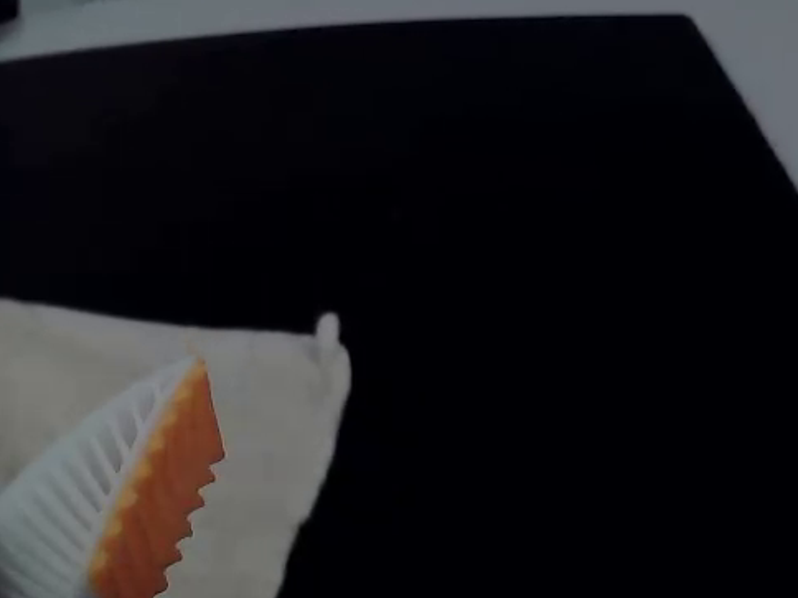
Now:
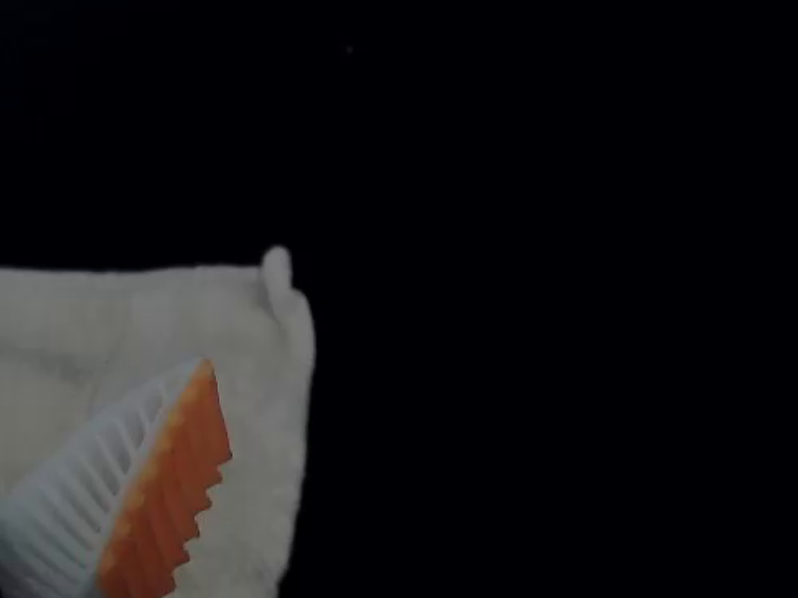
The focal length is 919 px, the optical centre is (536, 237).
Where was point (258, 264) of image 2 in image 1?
[312, 331]
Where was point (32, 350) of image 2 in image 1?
[116, 364]
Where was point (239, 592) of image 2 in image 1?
[263, 528]
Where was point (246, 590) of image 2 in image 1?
[269, 527]
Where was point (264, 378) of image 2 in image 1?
[306, 399]
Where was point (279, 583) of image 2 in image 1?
[296, 527]
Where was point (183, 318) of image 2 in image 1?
[247, 359]
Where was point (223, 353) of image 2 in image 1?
[276, 382]
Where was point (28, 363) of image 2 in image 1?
[113, 370]
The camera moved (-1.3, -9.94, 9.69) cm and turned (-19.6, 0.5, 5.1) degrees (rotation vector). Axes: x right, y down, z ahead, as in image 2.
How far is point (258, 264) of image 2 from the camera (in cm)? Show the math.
Match in image 1: (312, 331)
Lens distortion: too large to triangulate
Estimated depth ~ 32.4 cm
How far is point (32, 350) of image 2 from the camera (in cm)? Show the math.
Match in image 1: (116, 364)
Lens distortion: too large to triangulate
Estimated depth ~ 29.5 cm
